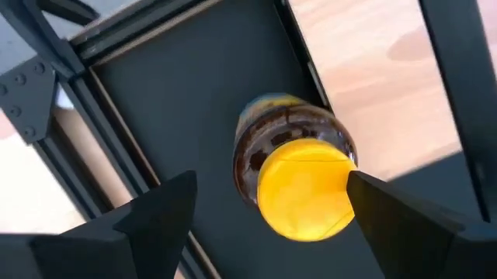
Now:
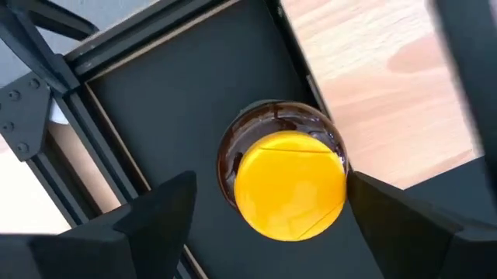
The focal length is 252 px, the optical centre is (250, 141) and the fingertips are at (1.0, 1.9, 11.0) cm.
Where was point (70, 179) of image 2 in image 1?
[75, 163]
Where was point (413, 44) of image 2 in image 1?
[412, 33]
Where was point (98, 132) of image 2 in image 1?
[103, 118]
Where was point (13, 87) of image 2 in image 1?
[19, 71]
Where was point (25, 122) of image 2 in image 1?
[31, 106]
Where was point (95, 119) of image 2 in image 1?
[100, 105]
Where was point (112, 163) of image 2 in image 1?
[117, 149]
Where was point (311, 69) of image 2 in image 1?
[312, 57]
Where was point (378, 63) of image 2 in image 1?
[378, 51]
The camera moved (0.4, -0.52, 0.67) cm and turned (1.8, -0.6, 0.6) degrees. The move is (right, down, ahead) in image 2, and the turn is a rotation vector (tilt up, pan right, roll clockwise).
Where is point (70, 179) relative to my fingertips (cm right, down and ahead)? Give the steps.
Match in image 1: (75, 163)
Lens distortion: small
Corrected for the turn = (75, 163) rotated by (-1.8, 0.6, -0.6) degrees = (79, 173)
Disparity in x = 79 - 70 = 9 px, too small to triangulate
Depth ≈ 23.2 cm
Right of the camera ≈ -16.8 cm
Down from the camera ≈ 3.5 cm
From the fingertips = (right, down, depth) - fingertips = (-16.8, 3.5, 23.2) - (1.0, 1.9, 11.0) = (-17.8, 1.6, 12.2) cm
Between the fingers? no
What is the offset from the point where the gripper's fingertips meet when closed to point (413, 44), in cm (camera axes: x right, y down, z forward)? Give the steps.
Match in image 1: (412, 33)
Lens distortion: small
Corrected for the turn = (412, 33) rotated by (-1.8, 0.6, -0.6) degrees = (413, 40)
Disparity in y = 40 - 44 = -4 px, too small to triangulate
Depth ≈ 17.2 cm
Right of the camera ≈ 11.3 cm
Down from the camera ≈ -6.7 cm
From the fingertips = (right, down, depth) - fingertips = (11.3, -6.7, 17.2) - (1.0, 1.9, 11.0) = (10.3, -8.6, 6.2) cm
Between the fingers? no
